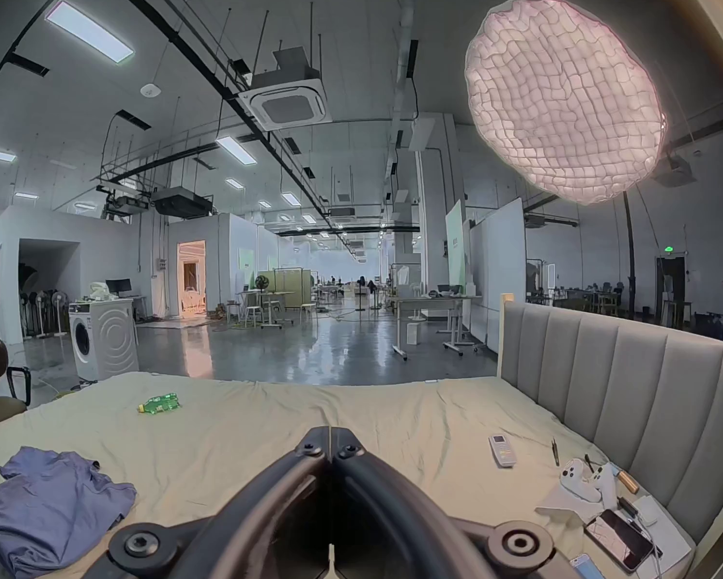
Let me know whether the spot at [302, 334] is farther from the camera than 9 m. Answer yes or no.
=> no
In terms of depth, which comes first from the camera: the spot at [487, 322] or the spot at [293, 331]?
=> the spot at [487, 322]
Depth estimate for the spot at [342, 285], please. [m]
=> 7.29 m
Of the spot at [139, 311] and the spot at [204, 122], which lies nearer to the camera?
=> the spot at [204, 122]
